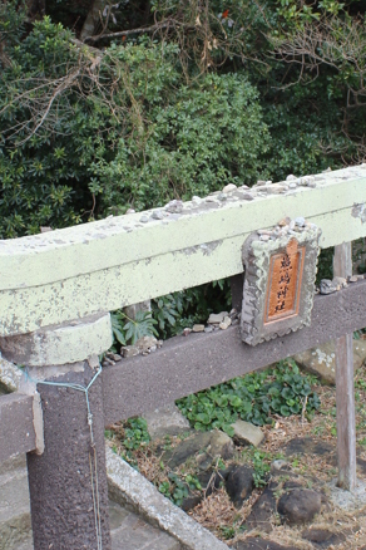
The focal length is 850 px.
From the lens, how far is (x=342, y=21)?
923 cm

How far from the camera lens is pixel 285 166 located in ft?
31.7

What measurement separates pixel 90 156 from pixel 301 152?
110 inches

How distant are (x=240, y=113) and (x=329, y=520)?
13.5 ft

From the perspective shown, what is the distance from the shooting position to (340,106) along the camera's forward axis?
9909 millimetres

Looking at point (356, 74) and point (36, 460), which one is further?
point (356, 74)

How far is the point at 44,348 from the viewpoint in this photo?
342 centimetres

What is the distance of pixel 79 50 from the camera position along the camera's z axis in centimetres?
825

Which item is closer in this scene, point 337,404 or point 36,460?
point 36,460

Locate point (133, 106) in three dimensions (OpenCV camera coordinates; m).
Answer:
(-0.48, -1.64, 8.16)

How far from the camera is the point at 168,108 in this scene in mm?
8387

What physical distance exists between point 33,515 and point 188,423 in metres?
4.57

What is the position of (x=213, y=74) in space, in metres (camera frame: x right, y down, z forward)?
(0.33, -2.11, 8.83)

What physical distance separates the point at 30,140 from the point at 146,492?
11.6ft

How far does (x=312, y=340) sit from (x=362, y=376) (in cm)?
551

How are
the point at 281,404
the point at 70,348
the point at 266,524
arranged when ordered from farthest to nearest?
the point at 281,404 > the point at 266,524 > the point at 70,348

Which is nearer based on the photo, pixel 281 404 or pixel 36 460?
pixel 36 460

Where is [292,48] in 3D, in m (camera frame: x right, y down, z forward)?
(1.20, -2.47, 9.08)

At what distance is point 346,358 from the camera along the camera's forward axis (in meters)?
7.02

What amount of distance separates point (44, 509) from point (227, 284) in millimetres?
5453

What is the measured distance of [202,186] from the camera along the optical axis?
8378 millimetres

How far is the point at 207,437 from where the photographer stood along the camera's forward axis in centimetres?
804

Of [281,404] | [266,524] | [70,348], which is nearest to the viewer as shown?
[70,348]
